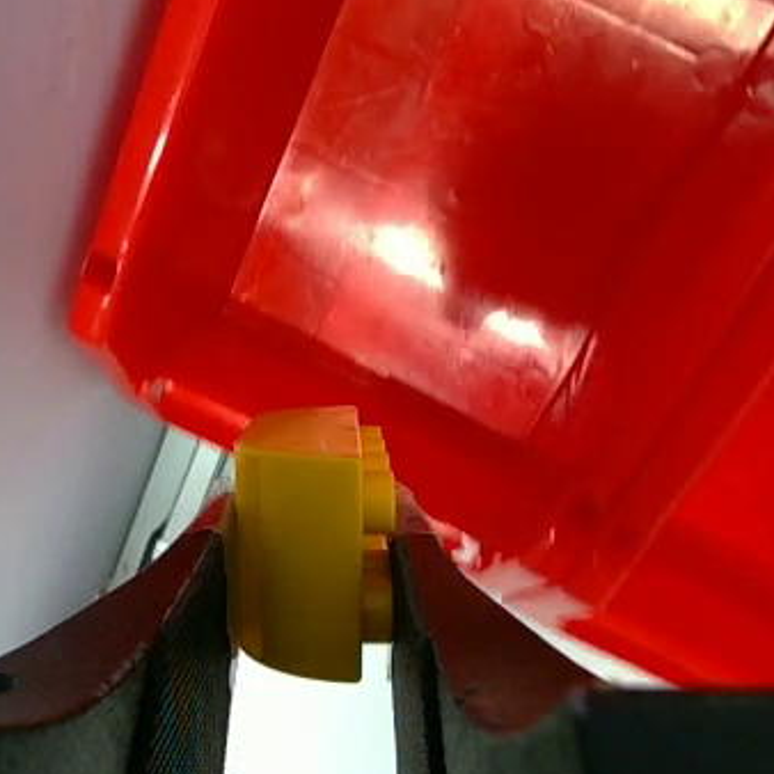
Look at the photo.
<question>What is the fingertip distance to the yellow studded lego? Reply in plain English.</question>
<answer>It's 1.1 inches.</answer>
